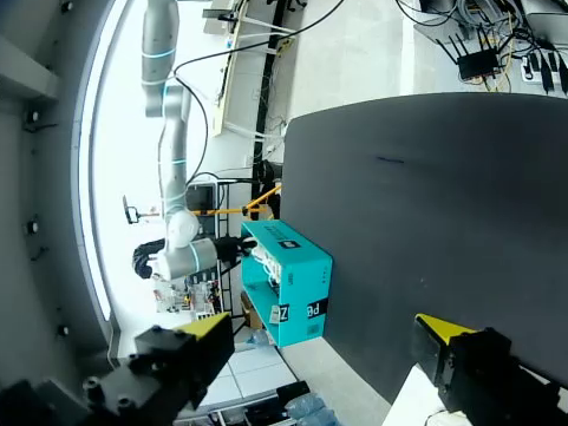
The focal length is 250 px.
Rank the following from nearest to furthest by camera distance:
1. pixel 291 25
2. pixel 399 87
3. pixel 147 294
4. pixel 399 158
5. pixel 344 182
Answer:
1. pixel 399 158
2. pixel 344 182
3. pixel 399 87
4. pixel 291 25
5. pixel 147 294

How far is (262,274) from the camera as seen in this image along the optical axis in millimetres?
1053

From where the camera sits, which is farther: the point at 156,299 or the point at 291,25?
the point at 156,299

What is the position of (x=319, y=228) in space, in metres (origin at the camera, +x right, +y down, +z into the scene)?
(0.106, 0.046, 0.738)

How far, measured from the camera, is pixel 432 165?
375mm

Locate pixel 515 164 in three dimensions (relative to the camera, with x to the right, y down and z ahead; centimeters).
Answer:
(32.0, -7.9, 23.2)

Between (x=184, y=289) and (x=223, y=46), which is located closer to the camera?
(x=223, y=46)

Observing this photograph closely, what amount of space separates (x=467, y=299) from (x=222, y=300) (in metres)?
3.37

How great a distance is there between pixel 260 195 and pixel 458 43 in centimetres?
300.6

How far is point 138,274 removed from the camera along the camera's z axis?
2.32 meters

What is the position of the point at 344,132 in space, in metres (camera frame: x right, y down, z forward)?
(0.151, -0.211, 0.611)

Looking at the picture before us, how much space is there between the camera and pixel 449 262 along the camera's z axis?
34.5 centimetres

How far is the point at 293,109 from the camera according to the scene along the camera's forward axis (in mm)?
2626

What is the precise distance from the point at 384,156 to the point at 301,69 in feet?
8.11

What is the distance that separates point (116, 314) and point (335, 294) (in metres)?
3.89

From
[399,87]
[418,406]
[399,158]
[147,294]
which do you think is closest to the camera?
[418,406]

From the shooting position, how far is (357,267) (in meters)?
0.58

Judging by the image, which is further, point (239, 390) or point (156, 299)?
point (156, 299)

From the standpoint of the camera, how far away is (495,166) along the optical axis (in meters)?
0.26

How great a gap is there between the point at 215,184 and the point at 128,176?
4.159ft

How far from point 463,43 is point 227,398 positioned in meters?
3.75

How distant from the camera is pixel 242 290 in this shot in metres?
3.79

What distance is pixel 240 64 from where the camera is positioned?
3031mm
